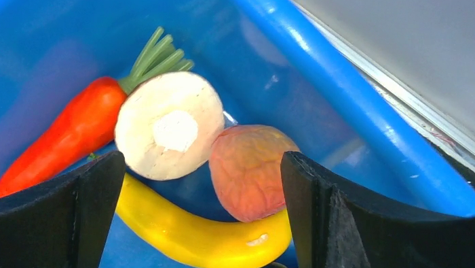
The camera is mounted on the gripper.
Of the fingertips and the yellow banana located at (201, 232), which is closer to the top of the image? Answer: The fingertips are closer to the top edge than the yellow banana located at (201, 232).
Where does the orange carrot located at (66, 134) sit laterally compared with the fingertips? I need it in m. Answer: Estimate: 0.097 metres to the left.
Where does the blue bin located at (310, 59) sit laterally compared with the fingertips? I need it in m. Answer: Estimate: 0.046 metres to the right.
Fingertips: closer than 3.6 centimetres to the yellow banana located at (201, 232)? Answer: Nope.
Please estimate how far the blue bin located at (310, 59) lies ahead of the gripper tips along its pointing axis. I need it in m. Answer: That'd be 0.014 metres.
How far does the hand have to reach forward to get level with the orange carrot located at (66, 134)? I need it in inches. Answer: About 1.7 inches.
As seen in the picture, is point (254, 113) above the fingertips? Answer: Yep.
